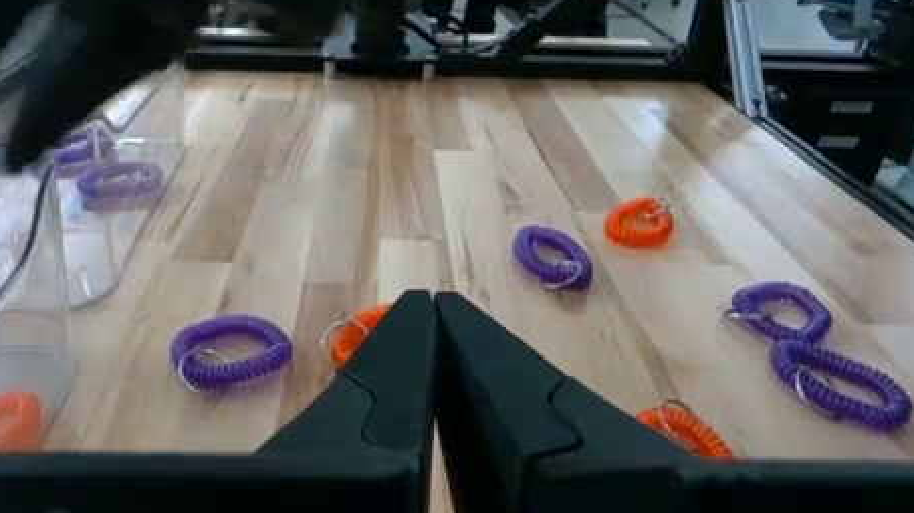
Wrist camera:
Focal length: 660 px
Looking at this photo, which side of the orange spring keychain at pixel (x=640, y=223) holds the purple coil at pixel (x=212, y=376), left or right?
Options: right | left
left
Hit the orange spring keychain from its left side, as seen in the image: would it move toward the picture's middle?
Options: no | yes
no
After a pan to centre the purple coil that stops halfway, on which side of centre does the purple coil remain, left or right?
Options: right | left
left
